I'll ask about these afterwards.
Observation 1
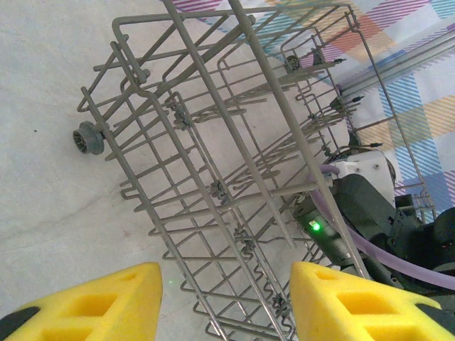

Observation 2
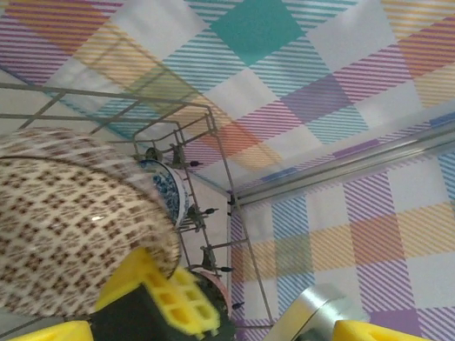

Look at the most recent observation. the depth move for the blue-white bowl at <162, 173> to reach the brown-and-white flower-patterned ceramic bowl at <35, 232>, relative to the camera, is closer
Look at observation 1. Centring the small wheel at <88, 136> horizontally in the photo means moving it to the right.
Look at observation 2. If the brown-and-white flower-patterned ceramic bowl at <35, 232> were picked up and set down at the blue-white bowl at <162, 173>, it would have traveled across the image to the right.
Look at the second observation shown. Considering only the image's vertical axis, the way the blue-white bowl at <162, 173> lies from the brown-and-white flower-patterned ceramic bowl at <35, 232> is up.
